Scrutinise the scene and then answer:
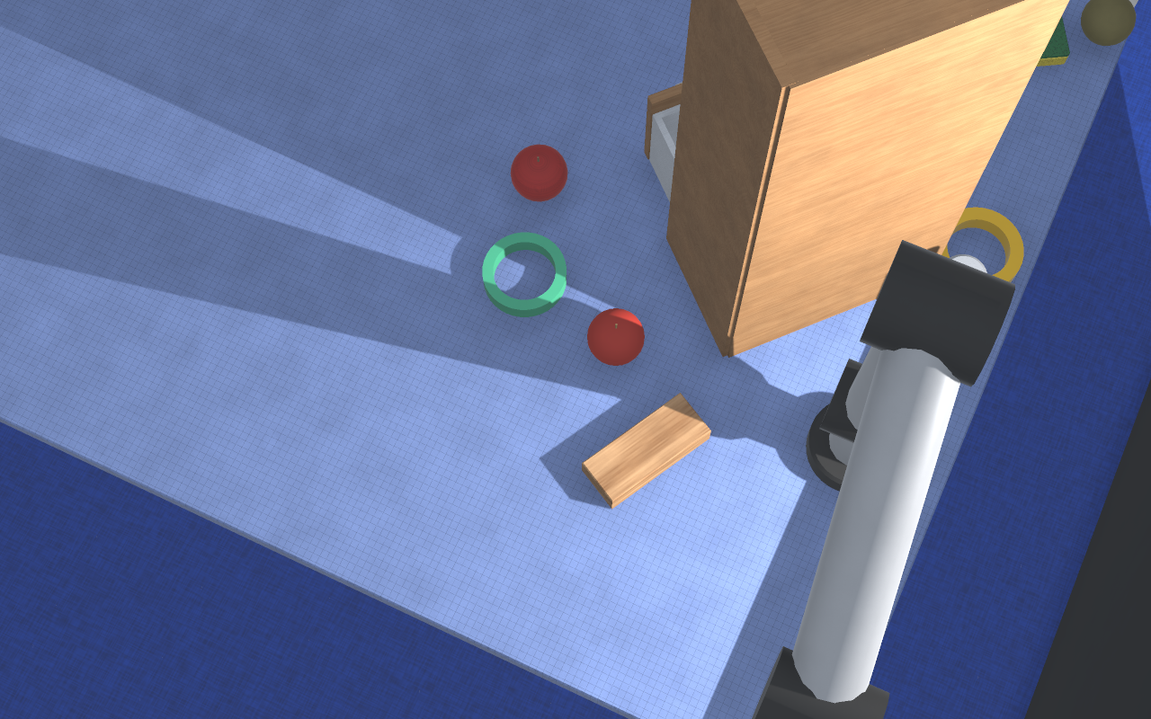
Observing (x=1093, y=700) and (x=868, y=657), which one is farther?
(x=1093, y=700)

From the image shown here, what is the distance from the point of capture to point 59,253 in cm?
202.2

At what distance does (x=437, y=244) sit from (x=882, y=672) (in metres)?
1.166

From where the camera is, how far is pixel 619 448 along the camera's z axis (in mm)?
1896

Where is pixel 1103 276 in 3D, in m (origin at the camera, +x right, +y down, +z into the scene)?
(0.947, -0.149, 2.942)

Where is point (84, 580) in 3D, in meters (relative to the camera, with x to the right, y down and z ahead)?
(-0.828, 0.373, 2.771)

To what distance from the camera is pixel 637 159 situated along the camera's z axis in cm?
205.9

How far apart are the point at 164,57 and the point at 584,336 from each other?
665 millimetres

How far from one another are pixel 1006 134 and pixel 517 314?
0.660 meters

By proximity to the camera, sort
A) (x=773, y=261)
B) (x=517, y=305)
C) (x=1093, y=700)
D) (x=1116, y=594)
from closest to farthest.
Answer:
(x=773, y=261) → (x=517, y=305) → (x=1093, y=700) → (x=1116, y=594)

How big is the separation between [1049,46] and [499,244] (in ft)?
2.442

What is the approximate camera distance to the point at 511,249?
2.006 meters

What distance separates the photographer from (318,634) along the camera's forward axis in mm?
2735

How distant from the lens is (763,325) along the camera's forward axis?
6.263 ft

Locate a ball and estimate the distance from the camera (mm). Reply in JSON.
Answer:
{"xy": [1108, 21], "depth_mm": 2052}

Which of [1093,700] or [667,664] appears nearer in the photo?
[667,664]

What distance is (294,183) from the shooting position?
2052 millimetres

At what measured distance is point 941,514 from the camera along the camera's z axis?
9.172ft
